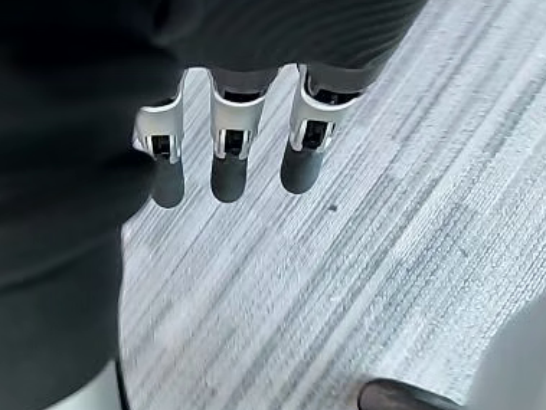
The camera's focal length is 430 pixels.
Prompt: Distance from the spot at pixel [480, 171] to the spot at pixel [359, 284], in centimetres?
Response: 20.3 cm

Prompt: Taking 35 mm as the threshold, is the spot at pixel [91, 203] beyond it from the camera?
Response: yes

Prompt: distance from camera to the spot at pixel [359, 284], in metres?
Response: 0.583 m

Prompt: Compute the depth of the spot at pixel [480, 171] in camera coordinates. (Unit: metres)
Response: 0.599 m

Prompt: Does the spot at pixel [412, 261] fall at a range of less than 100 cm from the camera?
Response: yes

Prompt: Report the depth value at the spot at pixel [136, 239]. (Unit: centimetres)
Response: 66.1 cm

